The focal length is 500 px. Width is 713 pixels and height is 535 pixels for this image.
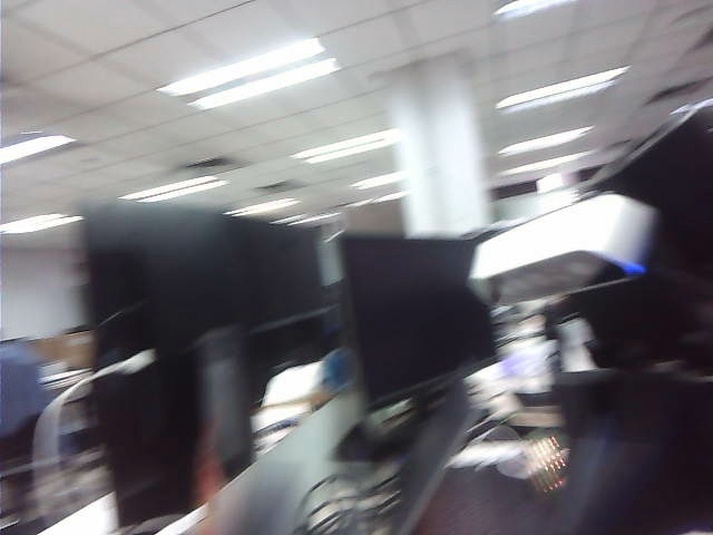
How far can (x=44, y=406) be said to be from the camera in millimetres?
2700

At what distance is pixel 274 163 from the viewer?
542.3cm

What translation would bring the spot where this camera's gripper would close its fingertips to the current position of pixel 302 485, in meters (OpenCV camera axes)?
(-0.097, 0.324, 0.753)

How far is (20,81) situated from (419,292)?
10.251 ft

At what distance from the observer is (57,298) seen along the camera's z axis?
18.753 feet

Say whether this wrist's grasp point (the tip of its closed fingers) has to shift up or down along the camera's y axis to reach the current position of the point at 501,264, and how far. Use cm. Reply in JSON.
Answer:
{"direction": "up", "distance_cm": 4.0}

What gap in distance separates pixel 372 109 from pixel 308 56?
1.148 meters

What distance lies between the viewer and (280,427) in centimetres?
101.5

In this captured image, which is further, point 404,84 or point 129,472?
point 404,84

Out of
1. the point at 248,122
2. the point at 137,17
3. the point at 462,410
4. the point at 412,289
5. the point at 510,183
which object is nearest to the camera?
the point at 462,410

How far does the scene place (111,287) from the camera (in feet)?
2.496

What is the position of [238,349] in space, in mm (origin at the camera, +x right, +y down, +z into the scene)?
(-217, 138, 863)

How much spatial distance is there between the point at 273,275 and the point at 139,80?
9.190ft

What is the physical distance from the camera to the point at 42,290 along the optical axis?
221.73 inches

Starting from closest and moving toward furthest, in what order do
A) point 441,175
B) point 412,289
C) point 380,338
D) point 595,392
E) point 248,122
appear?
1. point 595,392
2. point 380,338
3. point 412,289
4. point 441,175
5. point 248,122

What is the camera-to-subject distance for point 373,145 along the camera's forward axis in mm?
5354

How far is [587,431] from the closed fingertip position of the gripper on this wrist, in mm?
145

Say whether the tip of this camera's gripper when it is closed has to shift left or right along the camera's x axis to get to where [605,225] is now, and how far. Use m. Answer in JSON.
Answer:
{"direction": "right", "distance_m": 0.098}

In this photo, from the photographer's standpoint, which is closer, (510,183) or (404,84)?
(404,84)

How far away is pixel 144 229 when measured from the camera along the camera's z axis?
0.818m

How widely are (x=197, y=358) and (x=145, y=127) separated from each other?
3717 mm

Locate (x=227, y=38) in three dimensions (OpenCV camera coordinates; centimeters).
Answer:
(-80.5, -134.1, 295.9)

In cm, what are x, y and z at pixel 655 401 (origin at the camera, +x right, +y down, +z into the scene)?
(10.7, 4.9, 18.8)

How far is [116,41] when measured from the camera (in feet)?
9.263

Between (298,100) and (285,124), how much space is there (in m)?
0.452

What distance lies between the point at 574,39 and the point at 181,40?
2.723 metres

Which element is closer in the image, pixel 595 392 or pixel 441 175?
pixel 595 392
